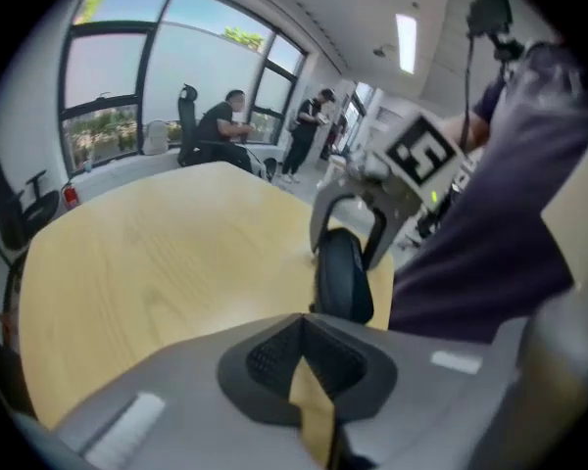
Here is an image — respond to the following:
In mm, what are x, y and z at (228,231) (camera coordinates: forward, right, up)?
(224, -104, 6)

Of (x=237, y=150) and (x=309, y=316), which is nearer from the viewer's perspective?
(x=309, y=316)

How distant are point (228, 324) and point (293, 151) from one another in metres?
2.54

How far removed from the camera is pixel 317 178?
299.3 cm

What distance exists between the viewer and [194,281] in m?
0.15

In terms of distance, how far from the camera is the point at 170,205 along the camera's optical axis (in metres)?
0.23

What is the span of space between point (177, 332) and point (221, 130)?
1.55 metres

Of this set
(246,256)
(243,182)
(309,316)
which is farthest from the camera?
(243,182)

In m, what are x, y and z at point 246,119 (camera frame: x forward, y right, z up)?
(1.978, -0.765, 1.848)

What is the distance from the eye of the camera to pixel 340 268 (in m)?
0.14

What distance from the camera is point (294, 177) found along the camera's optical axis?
2.54 metres

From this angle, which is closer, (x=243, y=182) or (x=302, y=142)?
(x=243, y=182)

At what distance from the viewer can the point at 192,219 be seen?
8.69 inches

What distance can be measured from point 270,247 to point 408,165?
199mm

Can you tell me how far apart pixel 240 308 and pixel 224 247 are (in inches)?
3.68

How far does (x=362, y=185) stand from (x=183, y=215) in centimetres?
27.7

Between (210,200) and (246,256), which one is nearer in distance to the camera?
(246,256)

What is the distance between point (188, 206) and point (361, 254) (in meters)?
0.30

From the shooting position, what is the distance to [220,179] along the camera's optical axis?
0.35 meters

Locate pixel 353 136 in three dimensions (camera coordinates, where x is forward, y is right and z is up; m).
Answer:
(4.098, 1.895, 3.215)

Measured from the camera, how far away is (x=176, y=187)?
27.8 centimetres

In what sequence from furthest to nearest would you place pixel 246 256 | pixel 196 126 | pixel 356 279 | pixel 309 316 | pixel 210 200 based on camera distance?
pixel 196 126 > pixel 210 200 > pixel 246 256 > pixel 356 279 > pixel 309 316

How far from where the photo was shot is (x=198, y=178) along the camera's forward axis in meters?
0.33
